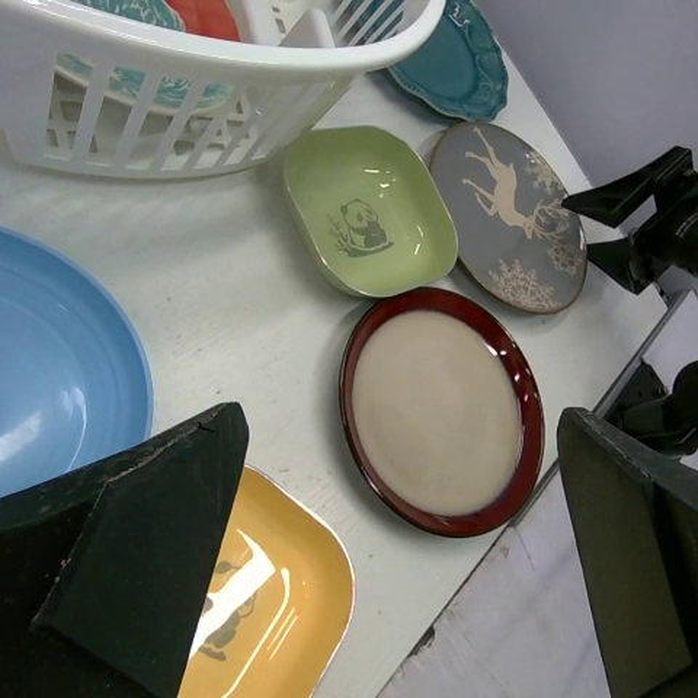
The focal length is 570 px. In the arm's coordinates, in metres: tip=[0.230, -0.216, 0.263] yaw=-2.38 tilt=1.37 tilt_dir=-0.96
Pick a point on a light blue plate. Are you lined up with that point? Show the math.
Light blue plate: at (57, 370)
Where the gripper would land if it went straight down: (169, 526)
Gap right in the image ≈ -0.077 m
Gap up in the image ≈ 0.077 m
Image right, in the arm's axes = (cos(yaw), sin(yaw)) = (cos(-2.38), sin(-2.38)) = (-0.724, -0.690)
Image up, in the arm's axes = (-sin(yaw), cos(yaw)) = (0.690, -0.724)
Move = gap right × image right + gap up × image up = -0.077 × (-0.724, -0.690) + 0.077 × (0.690, -0.724) = (0.109, -0.003) m
Goal = tip + move = (0.230, -0.216) + (0.109, -0.003) = (0.339, -0.219) m
Distance to move = √(0.109² + (-0.003)²) = 0.109 m
Lined up (within 0.02 m)? 0.109 ≥ 0.02, so no
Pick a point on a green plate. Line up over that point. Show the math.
Green plate: at (374, 218)
Where the gripper would land if it went straight down: (169, 526)
Gap right in the image ≈ 0.118 m
Gap up in the image ≈ 0.265 m
Image right, in the arm's axes = (cos(yaw), sin(yaw)) = (cos(-2.38), sin(-2.38)) = (-0.724, -0.690)
Image up, in the arm's axes = (-sin(yaw), cos(yaw)) = (0.690, -0.724)
Move = gap right × image right + gap up × image up = 0.118 × (-0.724, -0.690) + 0.265 × (0.690, -0.724) = (0.097, -0.273) m
Goal = tip + move = (0.230, -0.216) + (0.097, -0.273) = (0.327, -0.489) m
Distance to move = √(0.097² + (-0.273)²) = 0.290 m
Lined up to begin with (within 0.02 m)? 0.290 ≥ 0.02, so no
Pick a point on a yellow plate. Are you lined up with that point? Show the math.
Yellow plate: at (277, 614)
Where the gripper would land if it went straight down: (169, 526)
Gap right in the image ≈ 0.071 m
Gap up in the image ≈ -0.047 m
Image right, in the arm's axes = (cos(yaw), sin(yaw)) = (cos(-2.38), sin(-2.38)) = (-0.724, -0.690)
Image up, in the arm's axes = (-sin(yaw), cos(yaw)) = (0.690, -0.724)
Move = gap right × image right + gap up × image up = 0.071 × (-0.724, -0.690) + (-0.047) × (0.690, -0.724) = (-0.084, -0.015) m
Goal = tip + move = (0.230, -0.216) + (-0.084, -0.015) = (0.146, -0.231) m
Distance to move = √((-0.084)² + (-0.015)²) = 0.085 m
Lined up (within 0.02 m)? 0.085 ≥ 0.02, so no
